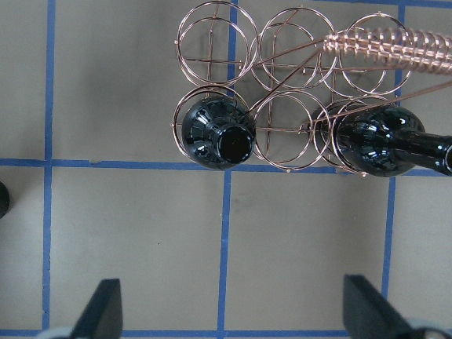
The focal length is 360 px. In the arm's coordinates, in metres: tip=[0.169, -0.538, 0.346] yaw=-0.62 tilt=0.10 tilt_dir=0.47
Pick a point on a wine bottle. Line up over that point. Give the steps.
Wine bottle: pixel (205, 133)
Spot straight below the gripper: (200, 193)
Offset right in the picture ≈ -0.001 m
Offset up in the picture ≈ 0.074 m
Picture right, in the arm's axes = (cos(yaw), sin(yaw)) = (cos(-0.62), sin(-0.62)) = (0.814, -0.581)
Picture up, in the arm's axes = (-sin(yaw), cos(yaw)) = (0.581, 0.814)
Move = offset right × picture right + offset up × picture up = -0.001 × (0.814, -0.581) + 0.074 × (0.581, 0.814) = (0.042, 0.061) m
Target = tip + move = (0.169, -0.538) + (0.042, 0.061) = (0.211, -0.477) m
Distance to move = √(0.042² + 0.061²) = 0.074 m
Already lined up (within 0.02 m)? 0.074 ≥ 0.02, so no
